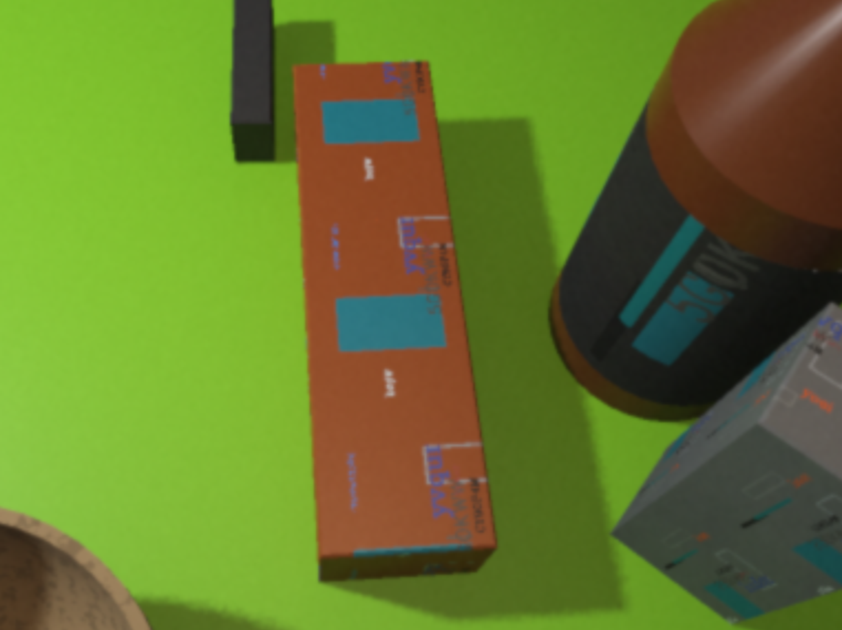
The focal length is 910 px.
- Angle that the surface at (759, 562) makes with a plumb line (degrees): 0
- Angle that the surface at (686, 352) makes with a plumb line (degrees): 0
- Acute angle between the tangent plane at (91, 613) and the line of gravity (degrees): 29
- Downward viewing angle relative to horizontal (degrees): 63
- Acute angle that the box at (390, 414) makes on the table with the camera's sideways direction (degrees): 84
